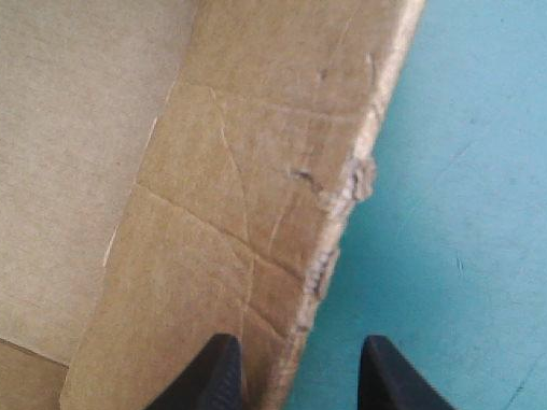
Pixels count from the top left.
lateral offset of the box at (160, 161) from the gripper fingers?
Estimate: 2.0 inches to the left.
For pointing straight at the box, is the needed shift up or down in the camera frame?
Shift up.
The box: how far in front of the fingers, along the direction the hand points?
3.7 inches in the pointing direction.
